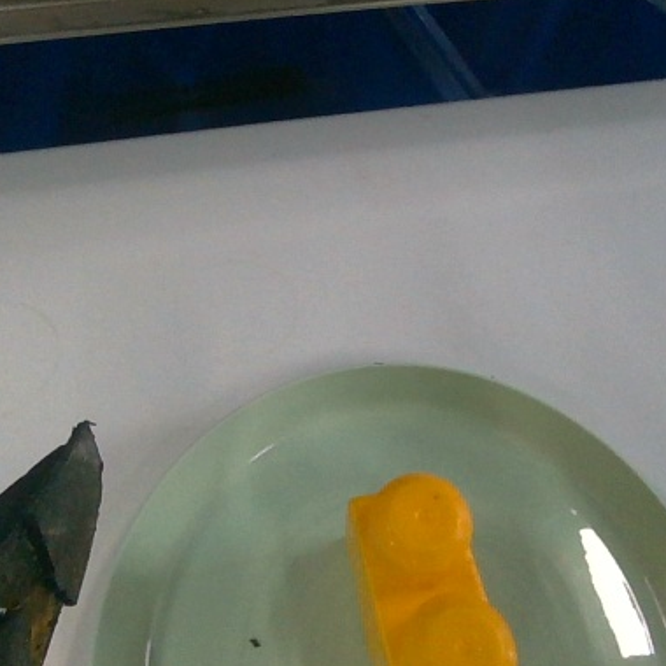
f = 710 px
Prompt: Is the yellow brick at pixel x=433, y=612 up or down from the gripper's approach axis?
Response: For pointing at the yellow brick at pixel x=433, y=612, the required vertical shift in the tool frame is down.

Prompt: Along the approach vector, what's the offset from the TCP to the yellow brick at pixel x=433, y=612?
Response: Roughly 0.03 metres ahead of the tips.

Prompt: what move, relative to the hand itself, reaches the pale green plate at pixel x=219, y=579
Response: 0.04 metres left, 0.11 metres down and 0.07 metres forward, relative to the hand.

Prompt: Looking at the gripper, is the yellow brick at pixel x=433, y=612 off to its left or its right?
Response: Right.

